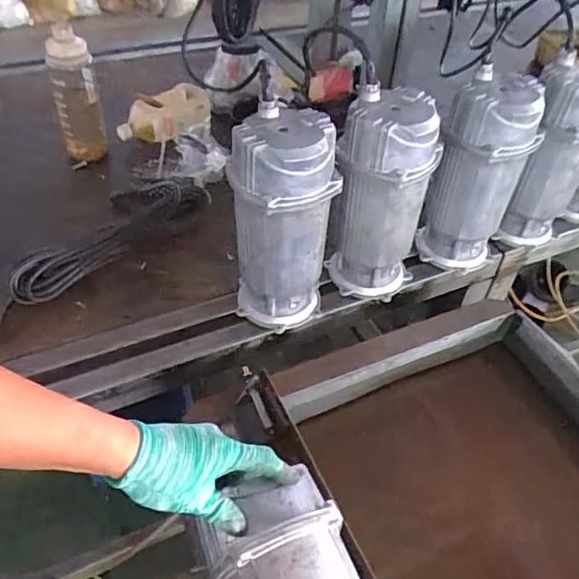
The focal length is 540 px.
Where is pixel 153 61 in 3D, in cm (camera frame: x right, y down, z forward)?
(-37.8, -63.4, 151.8)

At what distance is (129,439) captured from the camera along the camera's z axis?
1.483 ft

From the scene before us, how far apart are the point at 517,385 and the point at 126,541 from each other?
897 mm

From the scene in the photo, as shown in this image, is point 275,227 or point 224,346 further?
point 224,346

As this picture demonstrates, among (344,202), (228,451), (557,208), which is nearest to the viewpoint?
(228,451)

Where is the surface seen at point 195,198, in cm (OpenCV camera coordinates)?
(-17.5, -17.0, 101.3)

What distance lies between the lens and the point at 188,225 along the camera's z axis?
39.73 inches

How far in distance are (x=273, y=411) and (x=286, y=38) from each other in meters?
1.41

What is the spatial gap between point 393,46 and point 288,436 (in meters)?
0.81

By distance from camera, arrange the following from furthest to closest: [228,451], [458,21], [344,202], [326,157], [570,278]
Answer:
[570,278]
[458,21]
[344,202]
[326,157]
[228,451]

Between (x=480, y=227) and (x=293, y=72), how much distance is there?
0.81 meters

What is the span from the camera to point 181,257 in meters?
0.95

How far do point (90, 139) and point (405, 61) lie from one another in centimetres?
69.2

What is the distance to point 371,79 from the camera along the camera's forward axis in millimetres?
708

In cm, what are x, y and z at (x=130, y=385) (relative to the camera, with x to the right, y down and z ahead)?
(-22.2, 13.4, 76.3)

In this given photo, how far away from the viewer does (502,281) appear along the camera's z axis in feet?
3.43

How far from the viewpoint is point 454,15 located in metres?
1.03

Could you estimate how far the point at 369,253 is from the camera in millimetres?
809

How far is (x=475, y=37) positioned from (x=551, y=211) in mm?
384

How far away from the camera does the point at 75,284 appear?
91.5 cm

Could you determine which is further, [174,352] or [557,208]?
[557,208]

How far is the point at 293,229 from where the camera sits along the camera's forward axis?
2.243 ft

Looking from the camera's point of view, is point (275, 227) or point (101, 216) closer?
point (275, 227)
